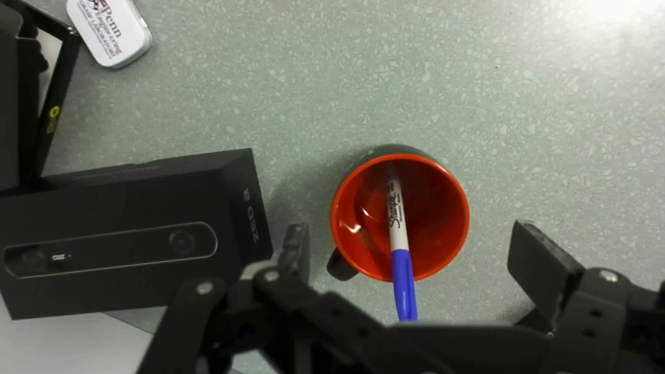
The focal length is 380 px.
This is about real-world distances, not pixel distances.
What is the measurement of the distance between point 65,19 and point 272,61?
175 millimetres

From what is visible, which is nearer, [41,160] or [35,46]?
[35,46]

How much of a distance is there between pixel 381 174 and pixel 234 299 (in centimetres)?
21.9

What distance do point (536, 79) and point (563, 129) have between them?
0.153 feet

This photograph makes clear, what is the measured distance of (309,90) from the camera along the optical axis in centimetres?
31.3

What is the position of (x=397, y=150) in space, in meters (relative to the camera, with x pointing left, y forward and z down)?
(-0.042, 0.254, -0.025)

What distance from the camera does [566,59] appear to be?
0.289 metres

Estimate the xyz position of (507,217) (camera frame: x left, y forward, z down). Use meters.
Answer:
(-0.149, 0.328, 0.025)

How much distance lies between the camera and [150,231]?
0.275m

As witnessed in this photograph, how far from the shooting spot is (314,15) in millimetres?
296

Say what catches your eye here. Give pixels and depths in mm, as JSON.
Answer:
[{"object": "white tin", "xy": [110, 35], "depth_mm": 301}, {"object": "table", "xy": [291, 94], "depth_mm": 315}, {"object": "pen", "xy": [399, 243], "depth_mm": 258}]

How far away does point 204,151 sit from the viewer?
336mm

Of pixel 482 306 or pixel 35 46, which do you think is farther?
pixel 482 306

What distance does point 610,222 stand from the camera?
0.321m

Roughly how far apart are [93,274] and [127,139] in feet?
0.390

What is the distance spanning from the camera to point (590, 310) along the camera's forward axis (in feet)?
0.300

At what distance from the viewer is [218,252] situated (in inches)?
10.82

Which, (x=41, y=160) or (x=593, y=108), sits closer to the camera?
(x=593, y=108)
